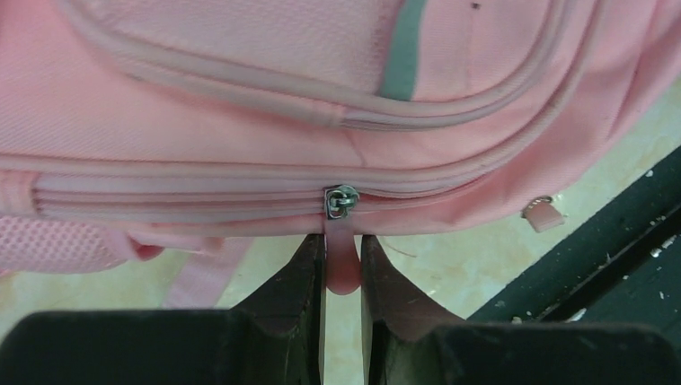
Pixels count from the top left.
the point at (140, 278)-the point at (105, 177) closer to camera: point at (105, 177)
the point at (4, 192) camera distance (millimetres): 117
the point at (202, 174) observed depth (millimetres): 126
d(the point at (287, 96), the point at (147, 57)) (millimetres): 41
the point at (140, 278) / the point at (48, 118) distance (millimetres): 129
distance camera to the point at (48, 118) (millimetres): 119
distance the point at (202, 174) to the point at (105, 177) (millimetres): 30
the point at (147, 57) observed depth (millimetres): 111
